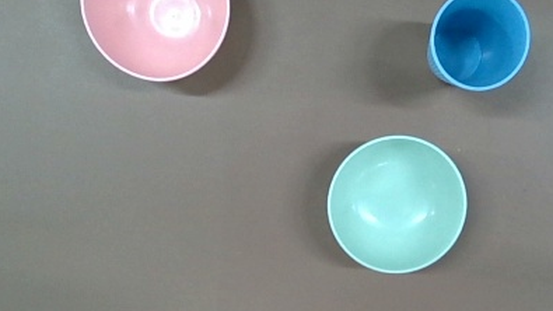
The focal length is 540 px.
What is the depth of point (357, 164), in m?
0.537
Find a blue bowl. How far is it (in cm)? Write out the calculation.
Location: (398, 205)
Opposite edges: (328, 204), (466, 204)
Span in pixels = 466 - 328 = 138 px
True span ≈ 13.6 cm
Depth = focal length * true span / span in pixels = 540 * 13.6 / 138 = 53.2 cm
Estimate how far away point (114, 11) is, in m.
0.515
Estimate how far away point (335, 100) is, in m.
0.560
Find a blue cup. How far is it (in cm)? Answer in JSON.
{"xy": [479, 41], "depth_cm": 54.2}
